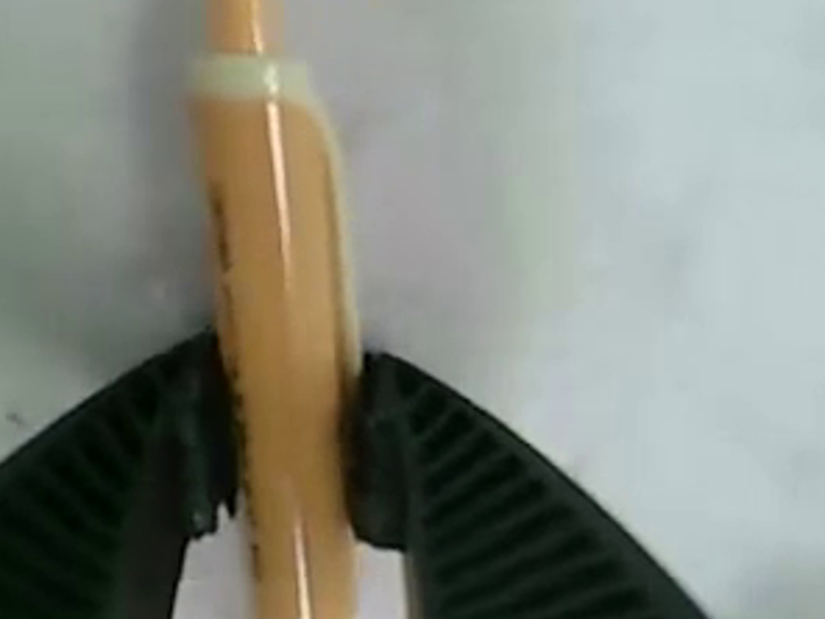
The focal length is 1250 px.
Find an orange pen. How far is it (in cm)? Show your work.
Location: (266, 204)
Edges: (236, 393), (355, 380)
Size in pixels = sqrt((355 - 236)**2 + (393 - 380)**2) = 120 px
Actual size ~ 1.3 cm
Distance from the camera = focal length * actual size / size in pixels = 1250 * 1.3 / 120 = 13.5 cm
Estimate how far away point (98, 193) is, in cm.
14.3
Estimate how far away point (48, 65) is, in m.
0.139
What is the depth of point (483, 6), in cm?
14.1
